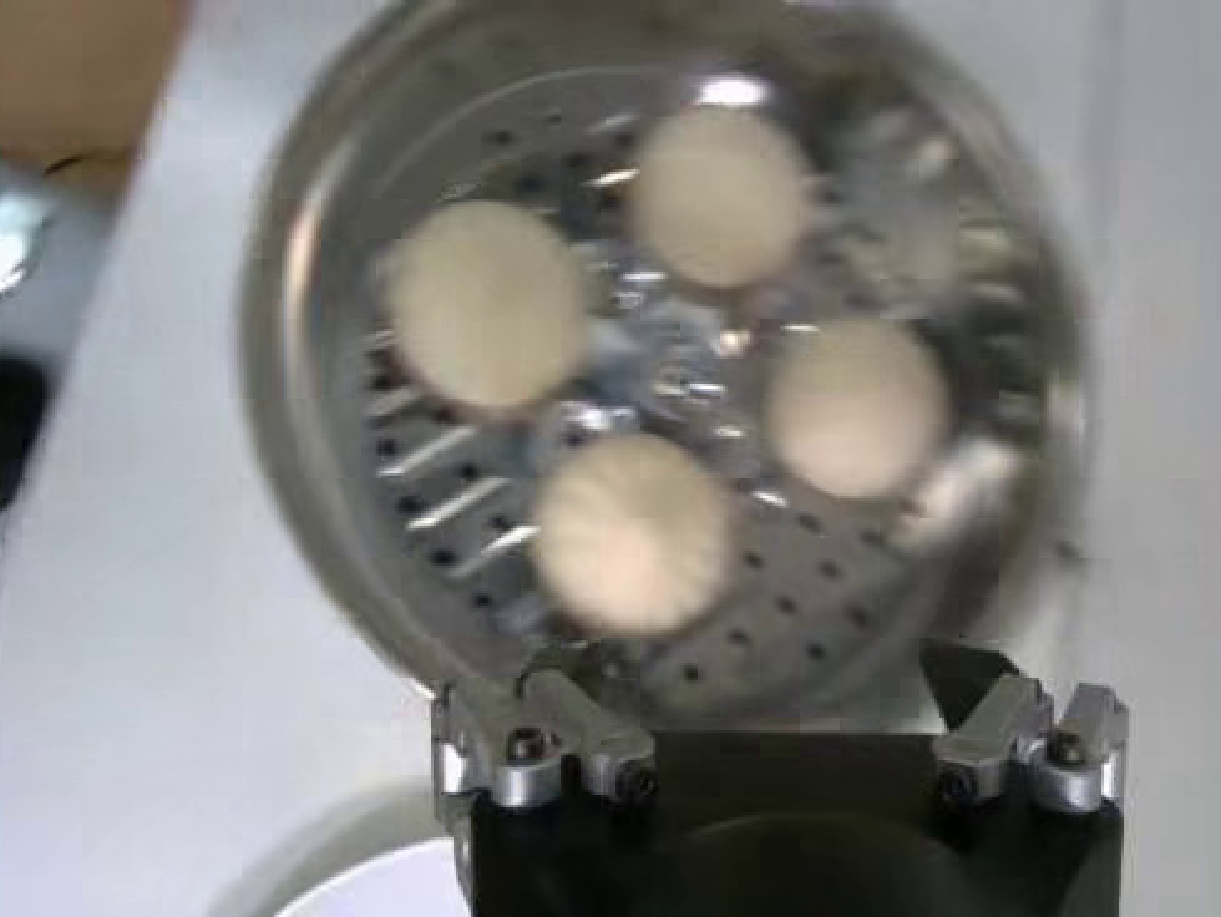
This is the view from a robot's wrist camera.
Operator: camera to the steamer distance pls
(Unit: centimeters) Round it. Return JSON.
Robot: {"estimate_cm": 34}
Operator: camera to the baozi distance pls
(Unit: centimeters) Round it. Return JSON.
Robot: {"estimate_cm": 31}
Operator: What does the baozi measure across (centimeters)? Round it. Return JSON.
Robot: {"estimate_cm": 7}
